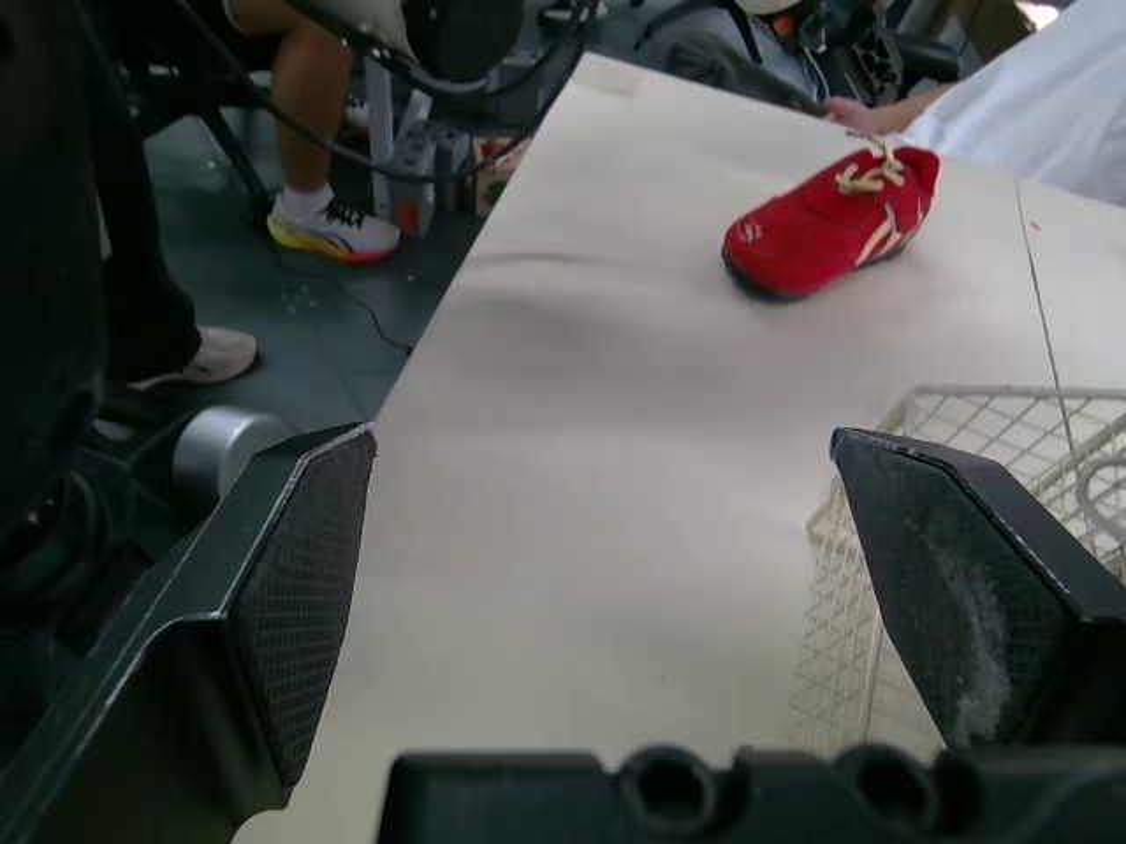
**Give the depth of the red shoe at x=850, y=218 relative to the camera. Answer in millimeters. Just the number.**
428

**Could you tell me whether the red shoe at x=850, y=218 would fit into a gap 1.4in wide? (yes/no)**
no

